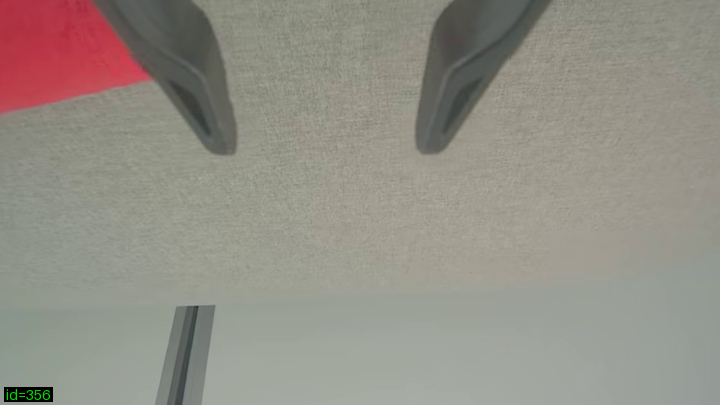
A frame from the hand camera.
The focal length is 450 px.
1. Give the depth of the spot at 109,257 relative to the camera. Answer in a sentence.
From where the picture was taken, the spot at 109,257 is about 12.5 inches away.
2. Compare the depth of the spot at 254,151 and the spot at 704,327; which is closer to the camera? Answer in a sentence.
Looking at the spot at 254,151 and the spot at 704,327, what sits nearer the lens is the spot at 254,151.
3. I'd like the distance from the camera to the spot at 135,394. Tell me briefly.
The camera depth at the spot at 135,394 is 26.0 inches.
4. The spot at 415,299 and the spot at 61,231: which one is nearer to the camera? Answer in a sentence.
Between the spot at 415,299 and the spot at 61,231, the one closer to the camera is the spot at 61,231.
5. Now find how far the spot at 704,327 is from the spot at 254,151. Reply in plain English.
Straight-line distance, the spot at 254,151 to the spot at 704,327: 30.0 inches.
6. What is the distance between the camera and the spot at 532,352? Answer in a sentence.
The distance between the lens and the spot at 532,352 is 27.1 inches.
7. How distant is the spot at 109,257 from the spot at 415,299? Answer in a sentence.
From the spot at 415,299 to the spot at 109,257 it is 20.0 inches.
